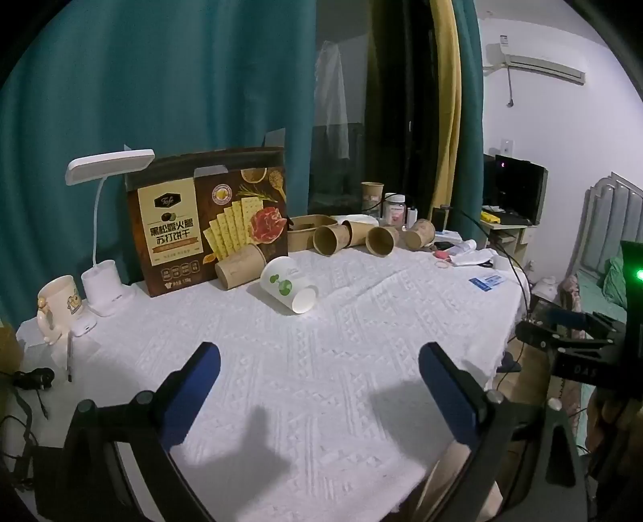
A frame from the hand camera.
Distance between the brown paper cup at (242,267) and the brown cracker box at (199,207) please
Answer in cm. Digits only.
14.1
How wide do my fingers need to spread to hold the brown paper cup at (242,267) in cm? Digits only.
6.2
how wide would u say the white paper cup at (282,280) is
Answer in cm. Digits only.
5.8
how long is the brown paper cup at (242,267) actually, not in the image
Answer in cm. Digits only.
9.5
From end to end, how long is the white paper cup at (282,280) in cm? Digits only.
10.0
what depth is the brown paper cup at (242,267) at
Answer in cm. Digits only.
44.4
